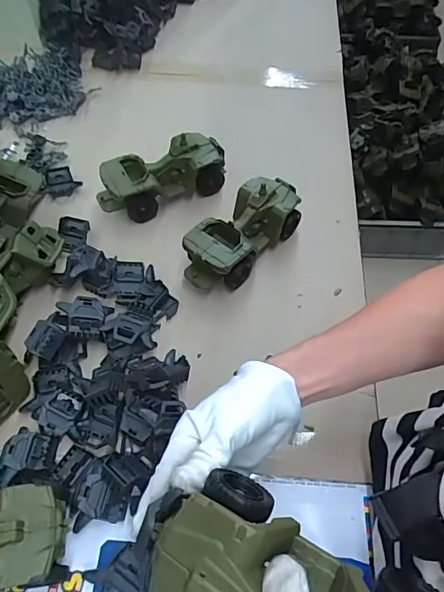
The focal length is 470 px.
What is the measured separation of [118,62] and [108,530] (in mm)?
821

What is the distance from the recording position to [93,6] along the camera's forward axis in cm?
89.1

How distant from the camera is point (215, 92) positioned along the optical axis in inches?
35.33

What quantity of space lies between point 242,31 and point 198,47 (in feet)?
0.358

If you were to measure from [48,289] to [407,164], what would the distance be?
1.102 m

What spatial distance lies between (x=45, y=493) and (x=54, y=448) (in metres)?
0.077

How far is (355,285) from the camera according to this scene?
0.624 m

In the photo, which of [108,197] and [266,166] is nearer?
[108,197]

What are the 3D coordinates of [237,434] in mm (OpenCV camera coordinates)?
(11, 98, 328)

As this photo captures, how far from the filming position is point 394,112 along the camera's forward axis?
54.53 inches

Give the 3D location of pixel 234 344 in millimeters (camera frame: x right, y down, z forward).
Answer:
(17, 65, 626)

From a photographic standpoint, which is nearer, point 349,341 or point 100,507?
point 349,341

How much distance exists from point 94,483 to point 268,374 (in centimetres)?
23.4

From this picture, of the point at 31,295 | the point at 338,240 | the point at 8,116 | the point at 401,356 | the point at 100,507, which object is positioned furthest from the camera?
the point at 8,116

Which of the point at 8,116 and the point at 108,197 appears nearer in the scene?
the point at 108,197

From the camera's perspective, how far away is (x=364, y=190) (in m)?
1.340

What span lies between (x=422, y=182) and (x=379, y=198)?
14.0cm

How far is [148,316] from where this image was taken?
0.580 m

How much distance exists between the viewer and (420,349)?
1.195 ft

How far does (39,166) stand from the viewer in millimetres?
744

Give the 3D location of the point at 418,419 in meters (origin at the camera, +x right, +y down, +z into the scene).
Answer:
(0.174, 0.109, 0.413)

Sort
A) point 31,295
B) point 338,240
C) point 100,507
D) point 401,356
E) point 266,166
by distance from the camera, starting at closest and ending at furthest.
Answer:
point 401,356 → point 100,507 → point 31,295 → point 338,240 → point 266,166

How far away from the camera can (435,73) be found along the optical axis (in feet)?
5.065
